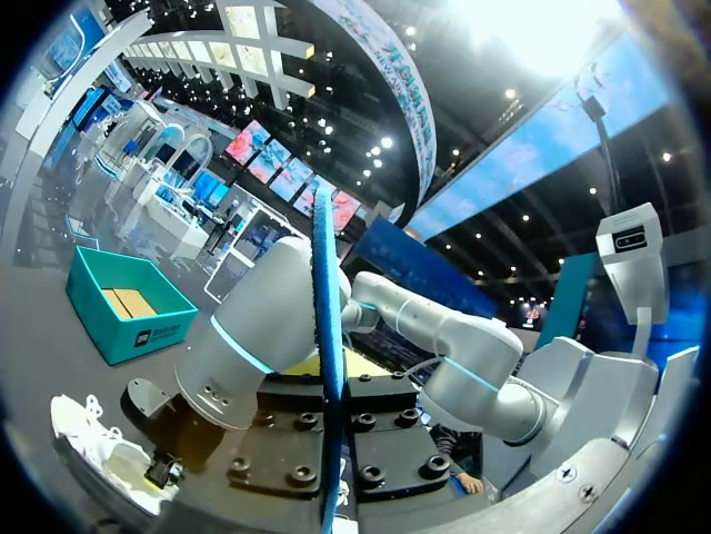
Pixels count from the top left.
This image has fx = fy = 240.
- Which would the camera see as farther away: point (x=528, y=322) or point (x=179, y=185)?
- point (x=528, y=322)
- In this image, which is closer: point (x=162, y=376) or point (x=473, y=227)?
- point (x=162, y=376)
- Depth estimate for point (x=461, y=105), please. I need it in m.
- 3.21 m
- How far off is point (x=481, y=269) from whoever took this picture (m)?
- 6.62 m
